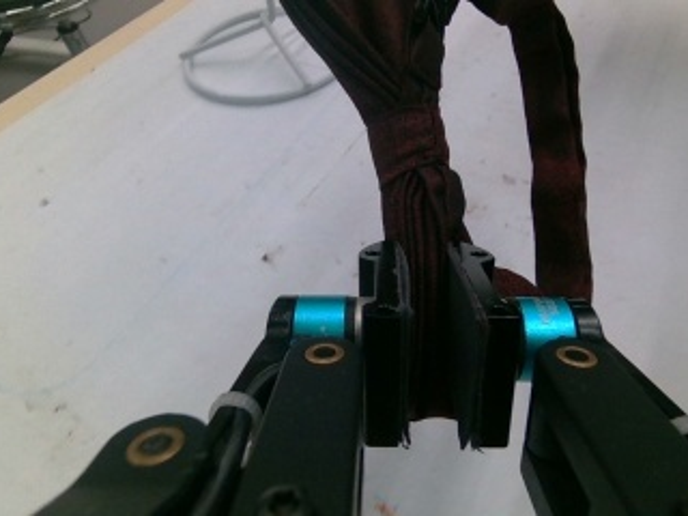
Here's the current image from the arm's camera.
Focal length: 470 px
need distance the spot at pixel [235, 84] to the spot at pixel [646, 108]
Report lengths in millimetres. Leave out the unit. 290
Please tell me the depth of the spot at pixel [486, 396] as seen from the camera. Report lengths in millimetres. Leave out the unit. 75
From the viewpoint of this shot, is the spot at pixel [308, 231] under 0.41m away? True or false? true
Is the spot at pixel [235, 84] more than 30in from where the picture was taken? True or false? false
